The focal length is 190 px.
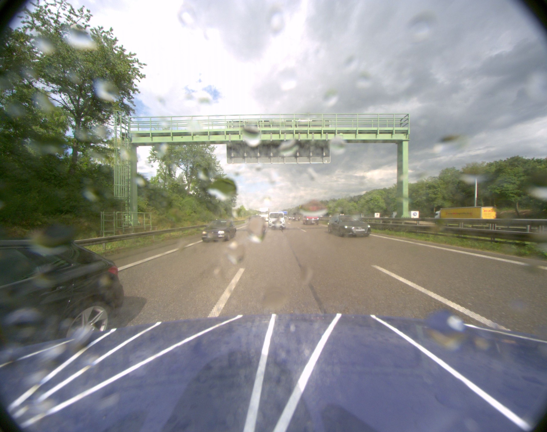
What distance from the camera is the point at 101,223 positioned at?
13.9 metres

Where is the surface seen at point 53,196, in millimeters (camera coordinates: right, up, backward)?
(-13411, 1318, -11672)

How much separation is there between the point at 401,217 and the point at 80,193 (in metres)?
22.9

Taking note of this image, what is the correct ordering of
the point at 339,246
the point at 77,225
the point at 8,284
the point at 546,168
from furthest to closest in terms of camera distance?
1. the point at 546,168
2. the point at 77,225
3. the point at 339,246
4. the point at 8,284

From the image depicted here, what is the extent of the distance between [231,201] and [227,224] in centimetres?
4222

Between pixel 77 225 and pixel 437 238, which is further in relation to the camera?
pixel 77 225

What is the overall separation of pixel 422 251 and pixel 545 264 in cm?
284

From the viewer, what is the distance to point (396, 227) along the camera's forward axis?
13163 millimetres

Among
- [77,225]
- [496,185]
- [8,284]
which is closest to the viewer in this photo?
[8,284]

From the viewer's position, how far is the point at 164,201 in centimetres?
2314

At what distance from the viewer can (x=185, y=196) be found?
32.2 metres

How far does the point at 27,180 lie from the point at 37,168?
3.88ft

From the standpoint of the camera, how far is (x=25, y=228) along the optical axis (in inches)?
385

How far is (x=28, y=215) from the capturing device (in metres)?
9.69

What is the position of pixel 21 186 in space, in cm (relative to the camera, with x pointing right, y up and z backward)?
(-1446, 182, -1096)

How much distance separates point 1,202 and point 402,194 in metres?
23.1

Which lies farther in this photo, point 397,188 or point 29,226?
point 397,188

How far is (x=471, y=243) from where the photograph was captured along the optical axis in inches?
322

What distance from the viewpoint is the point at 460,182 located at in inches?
2891

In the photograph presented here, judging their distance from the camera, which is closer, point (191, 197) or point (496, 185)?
point (191, 197)

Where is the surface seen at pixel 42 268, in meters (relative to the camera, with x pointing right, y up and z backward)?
(-2.39, -0.52, -1.98)

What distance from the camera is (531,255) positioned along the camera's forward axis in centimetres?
602

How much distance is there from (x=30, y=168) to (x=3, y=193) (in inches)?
102
